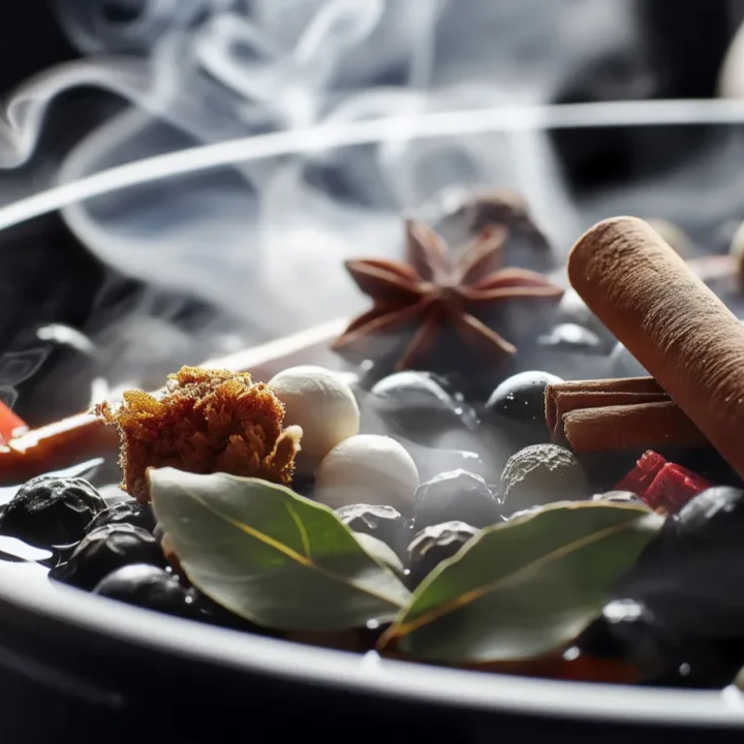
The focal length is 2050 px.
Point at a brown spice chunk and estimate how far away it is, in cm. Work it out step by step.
Pixel: (203, 428)
Edge pixels: (97, 412), (301, 433)
Apparent size = √((301 - 97)² + (433 - 412)²) = 205 px
True size ≈ 2.4 cm
Distance = focal length · true size / apparent size = 2050 · 2.4 / 205 = 24.0 cm
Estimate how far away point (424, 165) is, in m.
0.37
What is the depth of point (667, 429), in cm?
24.9
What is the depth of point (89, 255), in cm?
32.3
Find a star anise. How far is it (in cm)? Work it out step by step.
Pixel: (442, 295)
Edge pixels: (336, 339), (563, 288)
Apparent size = √((563 - 336)² + (339 - 288)²) = 233 px
True size ≈ 3.5 cm
Distance = focal length · true size / apparent size = 2050 · 3.5 / 233 = 30.8 cm
